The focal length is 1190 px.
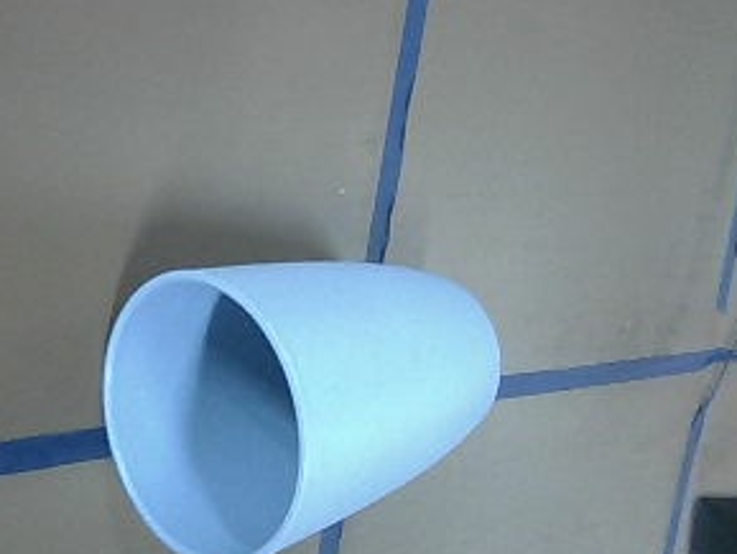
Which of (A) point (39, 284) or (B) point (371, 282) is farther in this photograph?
(B) point (371, 282)

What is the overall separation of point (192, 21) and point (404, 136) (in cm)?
9.9

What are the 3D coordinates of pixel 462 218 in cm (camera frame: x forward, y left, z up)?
(43.9, -3.4, 2.1)

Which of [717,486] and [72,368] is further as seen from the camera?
[717,486]

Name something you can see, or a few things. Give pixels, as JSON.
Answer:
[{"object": "cup", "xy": [297, 414]}]

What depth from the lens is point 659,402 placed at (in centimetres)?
56.9

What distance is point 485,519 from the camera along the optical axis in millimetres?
494

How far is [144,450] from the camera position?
13.26 inches

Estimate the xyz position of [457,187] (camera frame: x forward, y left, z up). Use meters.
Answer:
(0.433, -0.032, 0.032)

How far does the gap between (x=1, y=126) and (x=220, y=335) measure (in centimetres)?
9.4

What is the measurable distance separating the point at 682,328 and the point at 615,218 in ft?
0.284

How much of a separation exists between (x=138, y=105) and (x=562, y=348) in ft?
0.784

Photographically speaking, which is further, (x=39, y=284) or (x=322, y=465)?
(x=39, y=284)

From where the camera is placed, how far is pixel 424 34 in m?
0.403

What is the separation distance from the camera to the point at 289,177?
1.229 ft

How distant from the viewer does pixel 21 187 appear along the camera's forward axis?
1.010ft

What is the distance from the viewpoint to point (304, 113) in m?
0.373

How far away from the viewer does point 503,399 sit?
1.587 feet
